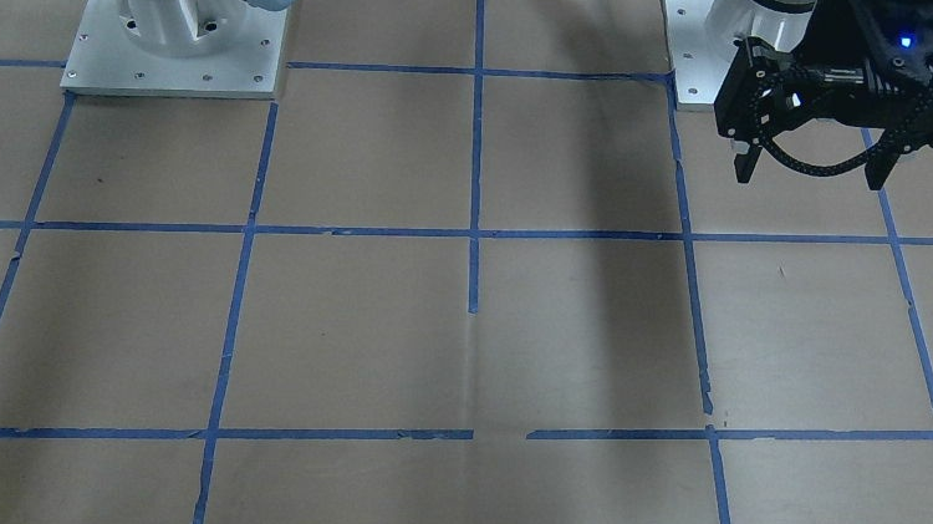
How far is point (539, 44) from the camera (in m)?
1.116
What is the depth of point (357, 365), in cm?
88.5
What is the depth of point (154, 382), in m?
0.863
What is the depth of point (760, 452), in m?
0.858
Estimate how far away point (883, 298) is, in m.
0.950
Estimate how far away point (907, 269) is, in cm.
97.1
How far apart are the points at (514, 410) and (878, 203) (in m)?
0.503
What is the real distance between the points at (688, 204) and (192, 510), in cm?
61.3
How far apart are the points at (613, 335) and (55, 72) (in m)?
0.753
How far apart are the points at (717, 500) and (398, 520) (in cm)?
30.2
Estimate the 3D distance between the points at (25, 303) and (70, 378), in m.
0.107
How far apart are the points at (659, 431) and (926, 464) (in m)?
0.266
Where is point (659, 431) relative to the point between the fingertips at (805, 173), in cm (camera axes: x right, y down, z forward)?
-6.5, 21.6, 26.0
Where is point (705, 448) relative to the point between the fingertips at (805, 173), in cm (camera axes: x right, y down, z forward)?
-2.0, 23.3, 25.8
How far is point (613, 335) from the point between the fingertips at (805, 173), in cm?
34.9
